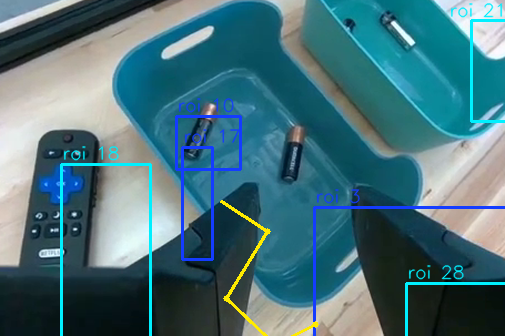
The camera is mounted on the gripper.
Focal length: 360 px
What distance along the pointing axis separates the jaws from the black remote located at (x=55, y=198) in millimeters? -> 122mm ahead.
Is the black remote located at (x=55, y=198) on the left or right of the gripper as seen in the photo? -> My answer: left.
